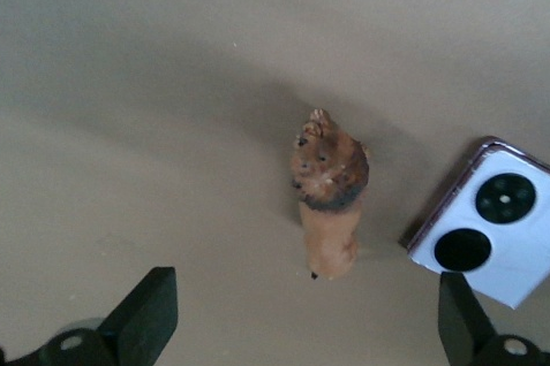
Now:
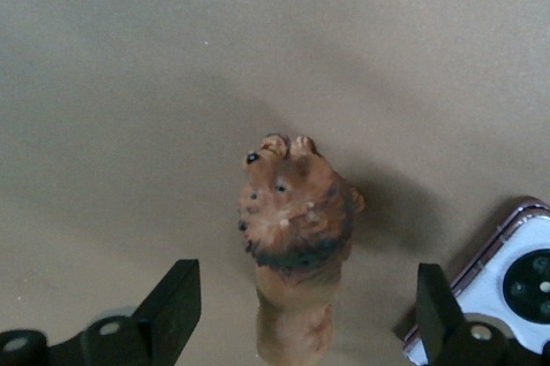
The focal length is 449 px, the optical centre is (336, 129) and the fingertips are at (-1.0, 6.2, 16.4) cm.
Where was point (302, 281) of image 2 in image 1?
[338, 216]
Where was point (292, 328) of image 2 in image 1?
[332, 248]
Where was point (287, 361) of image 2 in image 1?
[330, 270]
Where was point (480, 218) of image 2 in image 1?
[455, 153]
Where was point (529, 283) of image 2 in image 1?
[493, 198]
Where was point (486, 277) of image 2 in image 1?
[462, 197]
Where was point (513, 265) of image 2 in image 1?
[481, 187]
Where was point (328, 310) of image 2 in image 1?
[353, 233]
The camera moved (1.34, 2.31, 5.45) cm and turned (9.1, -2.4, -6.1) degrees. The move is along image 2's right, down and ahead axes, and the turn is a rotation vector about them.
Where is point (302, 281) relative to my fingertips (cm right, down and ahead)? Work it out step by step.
In image 1: (338, 216)
Lens distortion: small
With the camera's turn undone = (338, 216) rotated by (-9.1, 2.4, 6.1) degrees = (344, 294)
Parallax in x = 344 − 302 = 42 px
Pixels from centre = 344 − 336 = 8 px
Depth = (focal length × move right − pixels from centre × move ahead) ÷ parallax = (449 × 1.34 − 8 × 5.45) ÷ 42 = (601.66 − 43.6) ÷ 42 = 558.06 ÷ 42 = 13.3 cm
Right of the camera = (x − centre x) × depth ÷ focal length = (302 − 336) × 13.3 ÷ 449 = -1.0 cm
Down from the camera = (y − centre y) × depth ÷ focal length = (281 − 129) × 13.3 ÷ 449 = 4.5 cm
Offset = (right, down, depth) − fingertips = (-1.0, 4.5, 13.3) − (-1.0, 6.2, 16.4) = (0.0, -1.7, -3.1) cm
If I closed now, would that point be between the fingertips? no
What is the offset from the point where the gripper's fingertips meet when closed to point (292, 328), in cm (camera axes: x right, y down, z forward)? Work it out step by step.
In image 1: (332, 248)
Lens distortion: small
With the camera's turn undone = (332, 248) rotated by (-9.1, 2.4, 6.1) degrees = (334, 328)
Parallax in x = 334 − 292 = 42 px
Pixels from centre = 334 − 336 = -2 px
Depth = (focal length × move right − pixels from centre × move ahead) ÷ parallax = (449 × 1.34 − (-2) × 5.45) ÷ 42 = (601.66 − (-10.9)) ÷ 42 = 612.56 ÷ 42 = 14.6 cm
Right of the camera = (x − centre x) × depth ÷ focal length = (292 − 336) × 14.6 ÷ 449 = -1.4 cm
Down from the camera = (y − centre y) × depth ÷ focal length = (328 − 129) × 14.6 ÷ 449 = 6.5 cm
Offset = (right, down, depth) − fingertips = (-1.4, 6.5, 14.6) − (-1.0, 6.2, 16.4) = (-0.4, 0.3, -1.8) cm
If I closed now, would that point be between the fingertips? yes
